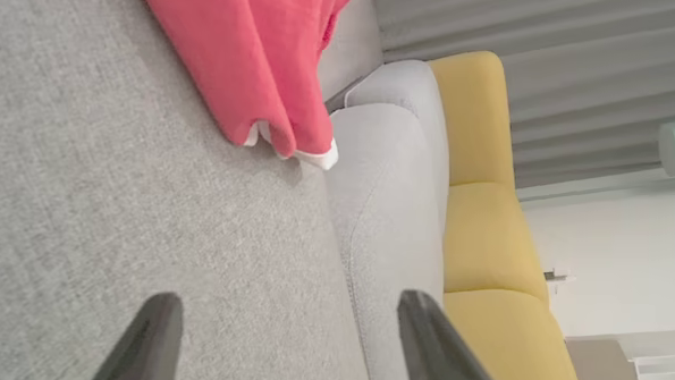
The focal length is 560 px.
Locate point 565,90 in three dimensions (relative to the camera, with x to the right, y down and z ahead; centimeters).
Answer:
(141.0, -60.7, 369.6)

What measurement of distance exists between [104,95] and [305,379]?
0.576ft

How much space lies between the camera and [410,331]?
0.095 m

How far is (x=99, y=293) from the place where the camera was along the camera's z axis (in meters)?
0.143

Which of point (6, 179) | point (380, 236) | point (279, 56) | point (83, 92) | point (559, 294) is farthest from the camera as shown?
point (559, 294)

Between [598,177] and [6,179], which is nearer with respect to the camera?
[6,179]

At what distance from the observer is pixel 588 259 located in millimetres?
2617

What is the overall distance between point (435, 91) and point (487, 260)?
83.5 cm

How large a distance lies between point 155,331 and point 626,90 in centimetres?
401.3

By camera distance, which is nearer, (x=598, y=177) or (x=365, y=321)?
(x=365, y=321)

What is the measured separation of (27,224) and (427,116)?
1911mm

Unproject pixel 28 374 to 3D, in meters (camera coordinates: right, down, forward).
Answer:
(-0.071, 0.042, 0.118)

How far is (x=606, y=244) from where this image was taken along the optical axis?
8.969 feet

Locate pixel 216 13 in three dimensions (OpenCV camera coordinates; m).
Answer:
(-0.040, -0.058, 0.189)

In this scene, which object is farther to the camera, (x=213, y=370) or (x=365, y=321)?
(x=365, y=321)

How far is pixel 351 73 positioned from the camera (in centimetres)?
257.3

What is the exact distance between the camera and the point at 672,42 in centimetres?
351.4

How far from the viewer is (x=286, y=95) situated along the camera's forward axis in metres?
0.241

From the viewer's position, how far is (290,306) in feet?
0.896

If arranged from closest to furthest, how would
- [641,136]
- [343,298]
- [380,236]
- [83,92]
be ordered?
[83,92]
[343,298]
[380,236]
[641,136]

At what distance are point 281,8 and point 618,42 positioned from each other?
12.572ft

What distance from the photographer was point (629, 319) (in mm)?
2049

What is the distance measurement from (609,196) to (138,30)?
3615 millimetres
